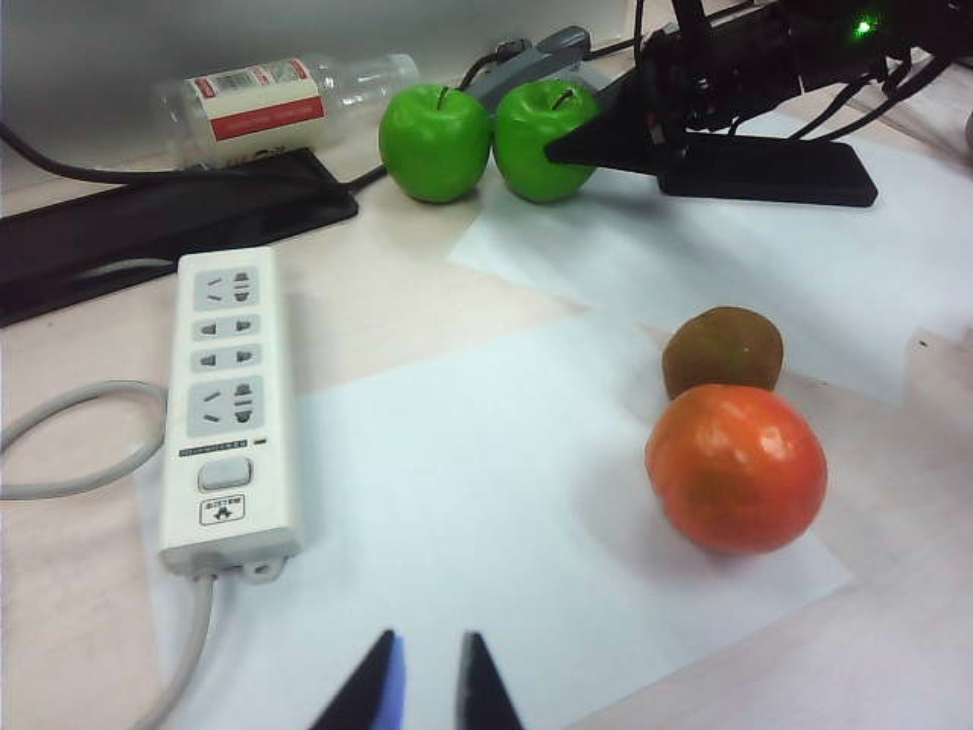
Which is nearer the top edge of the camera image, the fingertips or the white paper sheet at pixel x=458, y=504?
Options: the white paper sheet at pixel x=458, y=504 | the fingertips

the white paper sheet at pixel x=458, y=504

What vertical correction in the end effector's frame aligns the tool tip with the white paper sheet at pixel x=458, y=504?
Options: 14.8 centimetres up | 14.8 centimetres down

14.8 centimetres down

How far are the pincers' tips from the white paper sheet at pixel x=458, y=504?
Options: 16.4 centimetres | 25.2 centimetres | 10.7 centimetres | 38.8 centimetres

25.2 centimetres

